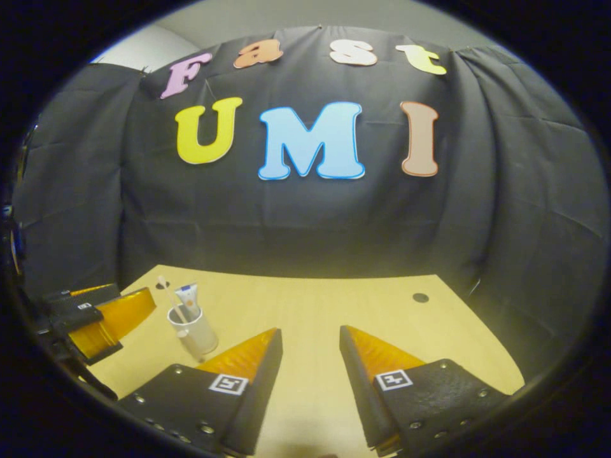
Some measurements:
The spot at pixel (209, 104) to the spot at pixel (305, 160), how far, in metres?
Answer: That's roughly 0.51 metres.
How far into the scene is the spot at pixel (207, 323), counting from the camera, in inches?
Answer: Its depth is about 14 inches.
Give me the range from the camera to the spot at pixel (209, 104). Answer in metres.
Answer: Approximately 0.62 metres.
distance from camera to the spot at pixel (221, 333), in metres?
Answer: About 0.40 metres from the camera.
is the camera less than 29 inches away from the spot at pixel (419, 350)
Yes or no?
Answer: yes
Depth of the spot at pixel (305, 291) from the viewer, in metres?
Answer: Looks like 0.61 metres.
